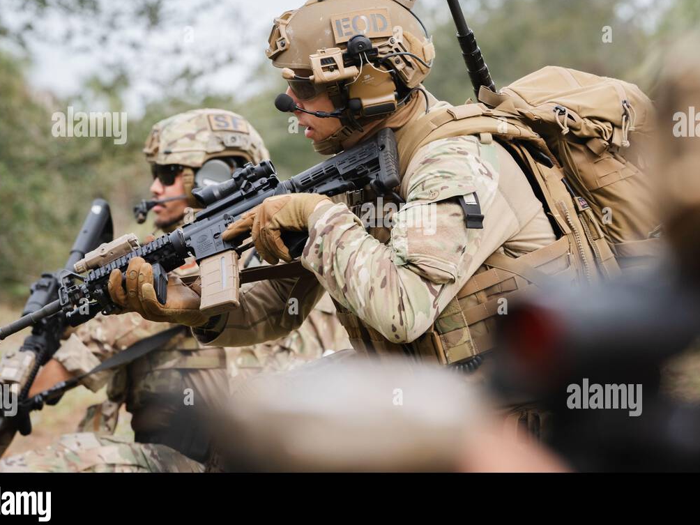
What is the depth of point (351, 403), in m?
0.91
